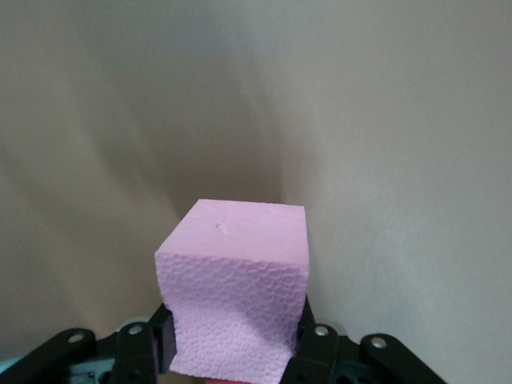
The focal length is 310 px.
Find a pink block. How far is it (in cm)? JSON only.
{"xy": [234, 262], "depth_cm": 11.6}
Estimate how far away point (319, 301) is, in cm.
22.5
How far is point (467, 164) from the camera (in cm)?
18.8
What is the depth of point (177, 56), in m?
0.19
